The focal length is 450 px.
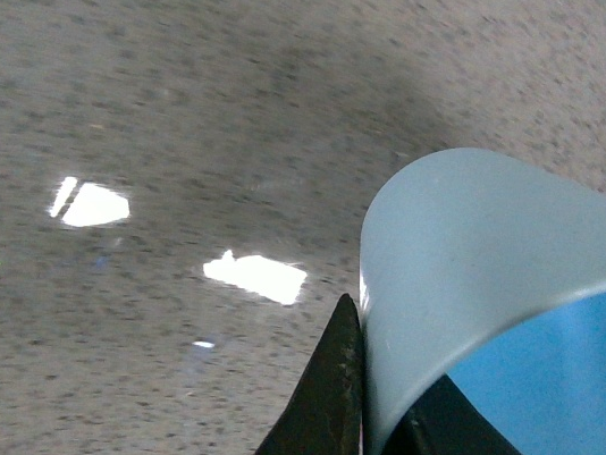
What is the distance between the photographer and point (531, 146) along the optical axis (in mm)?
185

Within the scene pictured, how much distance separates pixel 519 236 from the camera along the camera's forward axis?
0.242 ft

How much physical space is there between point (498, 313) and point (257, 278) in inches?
4.46

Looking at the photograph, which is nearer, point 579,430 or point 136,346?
point 579,430

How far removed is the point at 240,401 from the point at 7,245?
0.096m

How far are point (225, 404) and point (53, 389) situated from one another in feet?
0.193

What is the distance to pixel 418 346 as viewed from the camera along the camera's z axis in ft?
0.220

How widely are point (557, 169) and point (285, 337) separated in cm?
13.5

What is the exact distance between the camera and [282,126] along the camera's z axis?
156 mm

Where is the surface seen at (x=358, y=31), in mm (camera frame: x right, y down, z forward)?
(19, -68, 156)

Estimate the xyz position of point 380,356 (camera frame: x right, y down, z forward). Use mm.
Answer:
(13, 22, 76)

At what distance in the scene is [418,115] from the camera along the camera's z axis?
0.552 feet

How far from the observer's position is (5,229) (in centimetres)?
14.0

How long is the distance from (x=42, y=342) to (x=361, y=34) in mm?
149

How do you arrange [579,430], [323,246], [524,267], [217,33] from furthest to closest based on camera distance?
[323,246], [217,33], [579,430], [524,267]

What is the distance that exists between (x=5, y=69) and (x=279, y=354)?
0.129 meters

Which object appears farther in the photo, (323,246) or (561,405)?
(323,246)

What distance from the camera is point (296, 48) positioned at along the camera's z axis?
0.497ft

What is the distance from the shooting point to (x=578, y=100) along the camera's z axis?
18.7 centimetres

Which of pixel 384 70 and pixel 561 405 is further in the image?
pixel 384 70

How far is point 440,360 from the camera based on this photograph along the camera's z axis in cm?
6.1

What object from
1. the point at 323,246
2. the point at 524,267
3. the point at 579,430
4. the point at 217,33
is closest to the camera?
the point at 524,267

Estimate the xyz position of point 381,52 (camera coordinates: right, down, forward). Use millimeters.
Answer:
(28, -62, 160)
